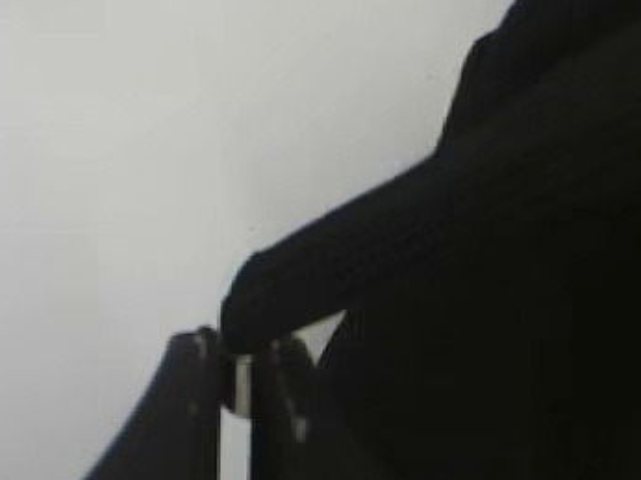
Prompt: From where this photo was taken, how far away is the point at (226, 106)?
[A] 20.2 cm [B] 10.3 cm [C] 39.4 cm [D] 5.3 cm
Response: C

Prompt: I'd like the distance from the camera to the point at (12, 314).
[A] 72.1 cm [B] 156.8 cm [C] 33.2 cm
Response: C

Prompt: quick q: the point at (238, 362) farther from cam than the point at (169, 56)?
[A] No [B] Yes
Response: A

Prompt: how about the point at (110, 303), is it farther than 50 cm from the camera
[A] Yes [B] No
Response: B

Prompt: In the actual world, the point at (110, 303) is how far from the point at (25, 189)?
[A] 6.7 cm [B] 4.7 cm
Response: A

